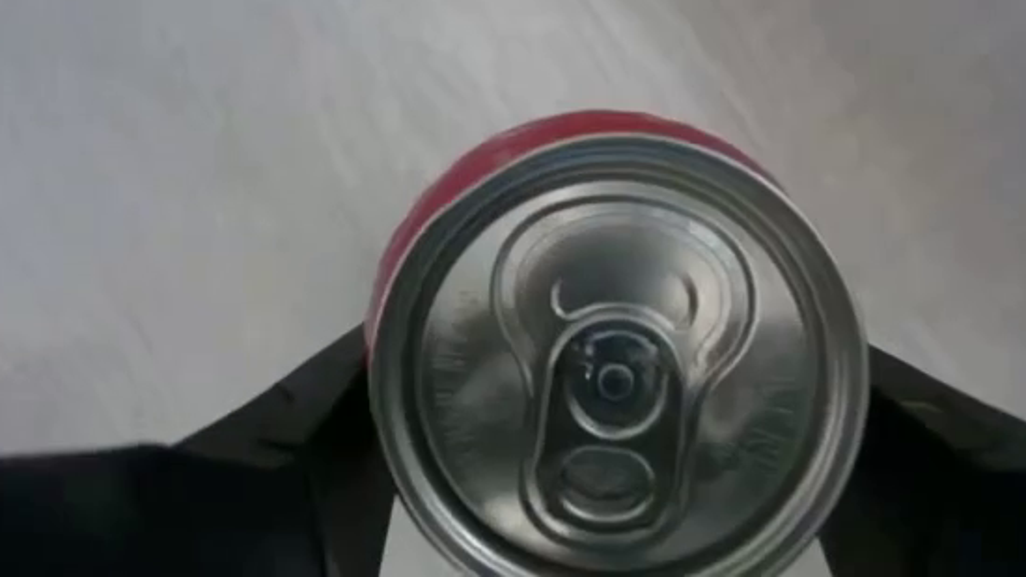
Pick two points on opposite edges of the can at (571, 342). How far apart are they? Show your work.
Real span: about 6.3 cm
Opposite edges: (368, 342), (864, 342)
Span in pixels = 864 - 368 = 496 px
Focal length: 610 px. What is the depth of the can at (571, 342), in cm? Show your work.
Distance = focal length * real span / span in pixels = 610 * 6.3 / 496 = 7.7 cm
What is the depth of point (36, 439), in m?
0.20
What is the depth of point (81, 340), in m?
0.20
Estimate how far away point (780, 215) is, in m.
0.08
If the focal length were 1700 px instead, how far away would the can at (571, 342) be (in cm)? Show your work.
Distance = focal length * real span / span in pixels = 1700 * 6.3 / 496 = 21.6 cm
